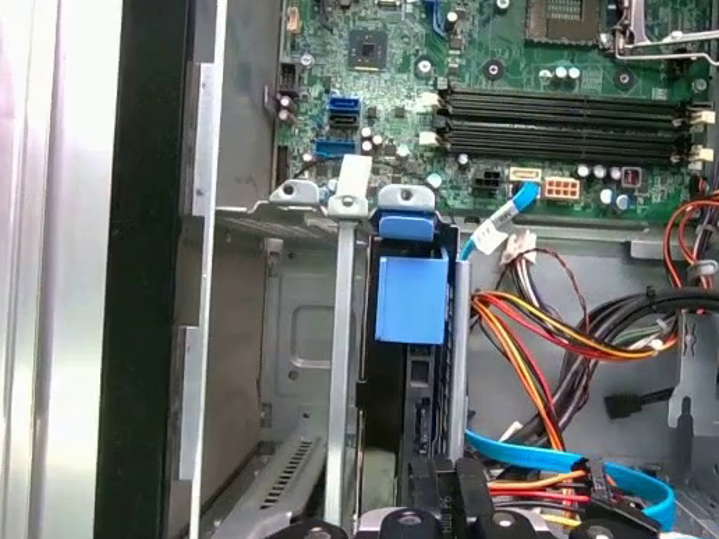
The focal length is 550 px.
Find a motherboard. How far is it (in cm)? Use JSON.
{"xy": [449, 53], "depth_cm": 31.2}
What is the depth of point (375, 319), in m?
0.17
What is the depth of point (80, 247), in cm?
32.5
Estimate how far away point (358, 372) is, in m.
0.18
